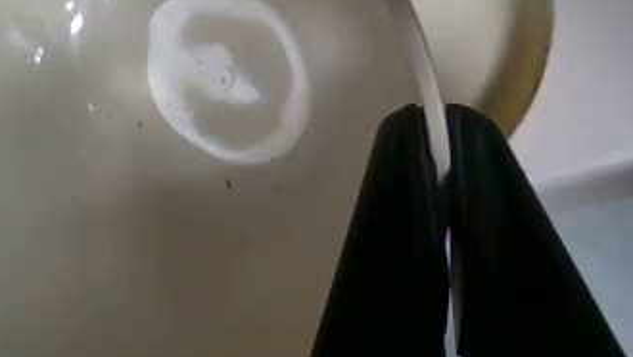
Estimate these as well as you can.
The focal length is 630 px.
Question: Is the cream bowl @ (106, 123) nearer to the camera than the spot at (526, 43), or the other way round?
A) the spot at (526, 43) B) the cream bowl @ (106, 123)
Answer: B) the cream bowl @ (106, 123)

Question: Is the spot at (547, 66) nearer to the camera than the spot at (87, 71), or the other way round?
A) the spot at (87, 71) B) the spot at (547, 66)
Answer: A) the spot at (87, 71)

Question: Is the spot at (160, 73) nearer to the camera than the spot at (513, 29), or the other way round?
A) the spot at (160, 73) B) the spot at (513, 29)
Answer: A) the spot at (160, 73)

